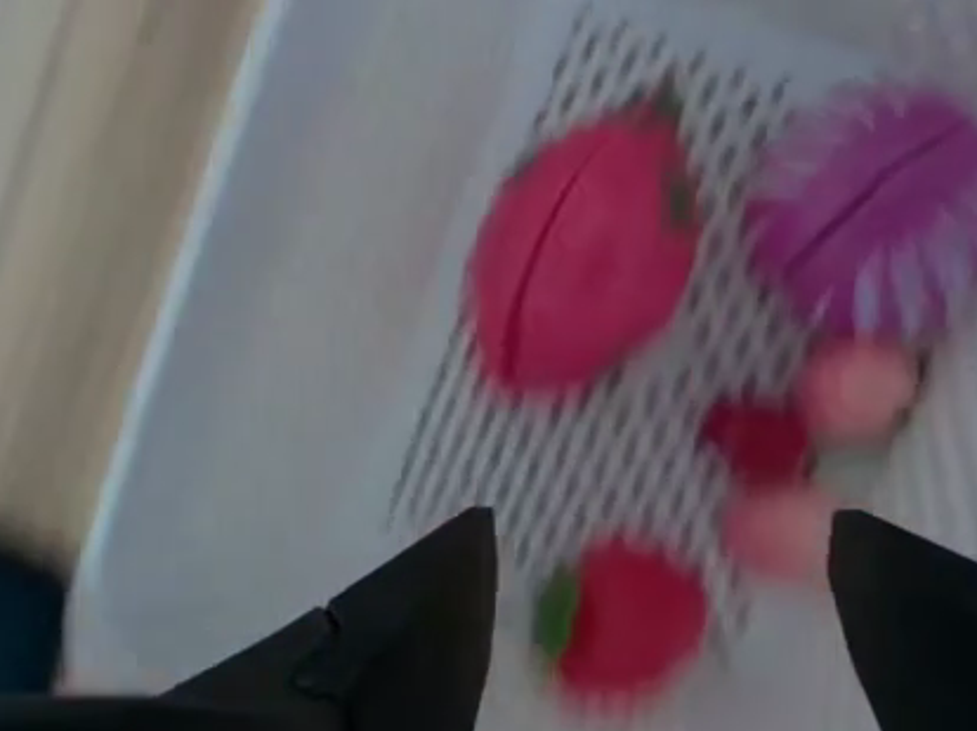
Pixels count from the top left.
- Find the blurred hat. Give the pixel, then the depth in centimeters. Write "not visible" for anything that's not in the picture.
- not visible
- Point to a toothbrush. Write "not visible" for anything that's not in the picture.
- not visible
